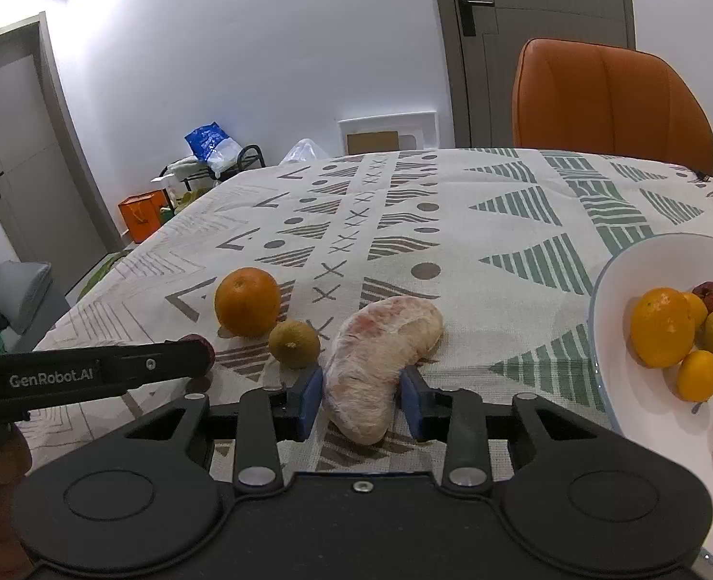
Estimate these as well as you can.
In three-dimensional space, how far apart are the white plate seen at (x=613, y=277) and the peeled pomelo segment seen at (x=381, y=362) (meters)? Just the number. 0.121
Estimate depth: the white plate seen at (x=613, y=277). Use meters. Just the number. 0.143
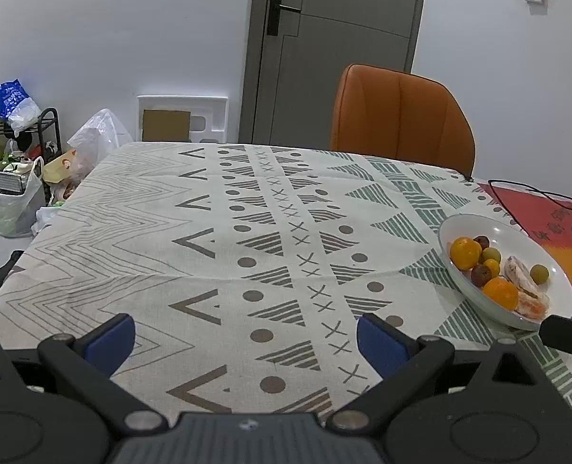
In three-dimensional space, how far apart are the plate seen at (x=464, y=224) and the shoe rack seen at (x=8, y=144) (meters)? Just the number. 1.951
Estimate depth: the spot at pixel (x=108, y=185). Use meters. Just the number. 0.422
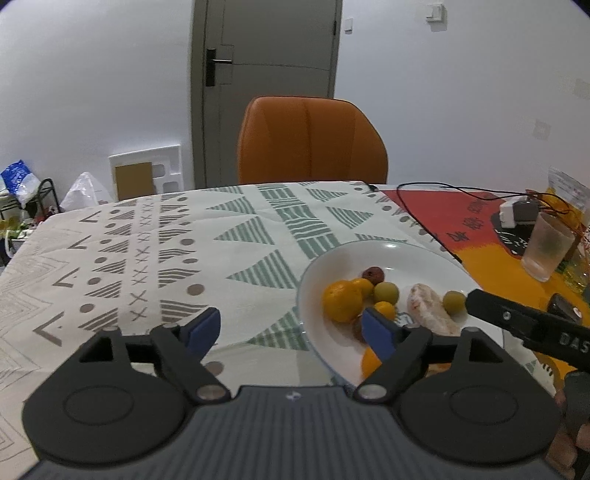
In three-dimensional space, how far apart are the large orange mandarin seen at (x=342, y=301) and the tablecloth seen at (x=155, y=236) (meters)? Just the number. 0.261
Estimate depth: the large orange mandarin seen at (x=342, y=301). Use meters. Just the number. 0.231
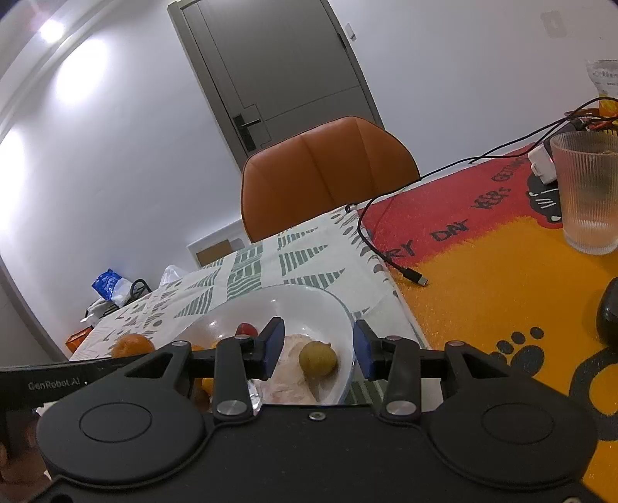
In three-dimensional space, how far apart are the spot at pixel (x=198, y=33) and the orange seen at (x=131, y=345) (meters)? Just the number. 1.809
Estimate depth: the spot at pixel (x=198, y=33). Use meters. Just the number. 1.213
